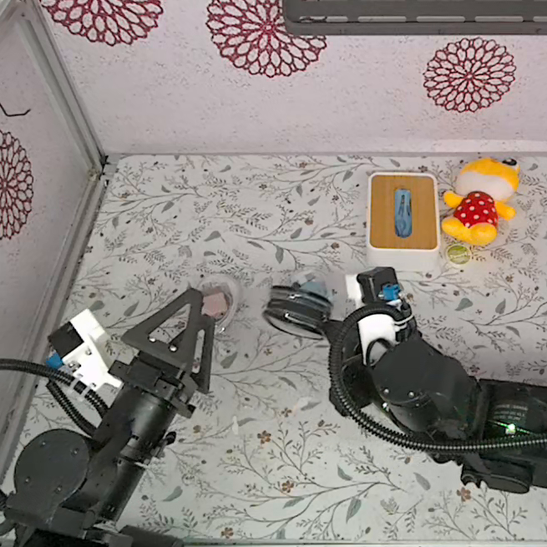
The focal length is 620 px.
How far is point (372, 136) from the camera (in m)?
1.260
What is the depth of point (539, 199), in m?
1.179
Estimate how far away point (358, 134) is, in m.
1.245
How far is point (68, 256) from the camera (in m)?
1.142
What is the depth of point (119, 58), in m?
1.101
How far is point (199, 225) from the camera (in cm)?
113.2
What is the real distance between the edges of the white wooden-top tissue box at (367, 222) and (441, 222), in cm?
12.8
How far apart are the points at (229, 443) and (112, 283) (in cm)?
36.0
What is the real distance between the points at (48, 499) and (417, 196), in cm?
76.5
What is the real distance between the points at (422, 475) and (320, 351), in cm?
24.1
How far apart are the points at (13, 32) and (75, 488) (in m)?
0.834
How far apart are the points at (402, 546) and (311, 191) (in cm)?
62.7
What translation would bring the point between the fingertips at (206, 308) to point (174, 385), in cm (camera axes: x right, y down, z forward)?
-0.7, 5.5, -8.8
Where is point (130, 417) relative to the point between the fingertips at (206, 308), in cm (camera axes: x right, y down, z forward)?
-4.9, 8.6, -7.8
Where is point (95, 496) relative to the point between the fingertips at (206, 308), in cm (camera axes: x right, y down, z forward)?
-5.5, 13.1, -13.8
